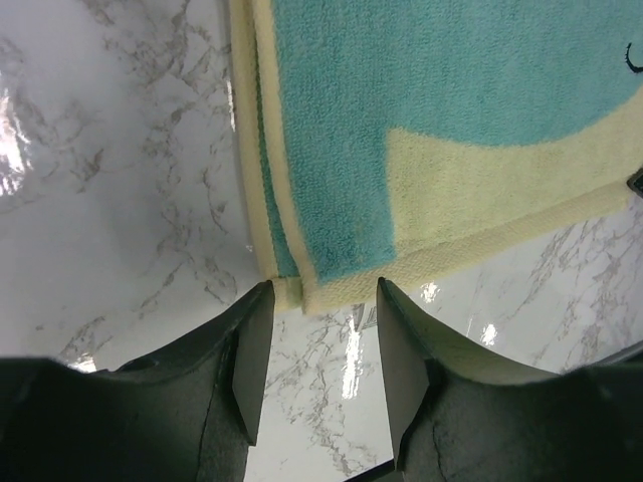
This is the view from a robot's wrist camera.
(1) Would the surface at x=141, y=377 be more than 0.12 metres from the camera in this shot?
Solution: no
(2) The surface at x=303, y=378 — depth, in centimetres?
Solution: 19.3 centimetres, roughly.
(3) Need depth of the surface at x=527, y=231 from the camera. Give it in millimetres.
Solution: 213 millimetres from the camera.
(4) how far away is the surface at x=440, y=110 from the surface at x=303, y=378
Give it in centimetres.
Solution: 13.6 centimetres or so.
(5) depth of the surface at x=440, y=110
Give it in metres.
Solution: 0.154 metres, roughly.
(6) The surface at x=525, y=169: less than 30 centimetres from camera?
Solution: yes
